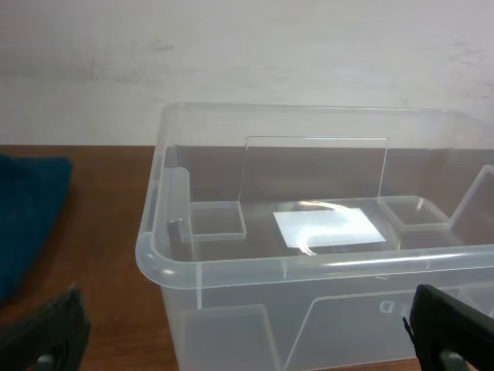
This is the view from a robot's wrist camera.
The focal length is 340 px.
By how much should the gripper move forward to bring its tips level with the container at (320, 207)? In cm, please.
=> 32.6
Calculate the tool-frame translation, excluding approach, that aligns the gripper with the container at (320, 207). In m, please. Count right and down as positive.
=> 0.093, 0.154
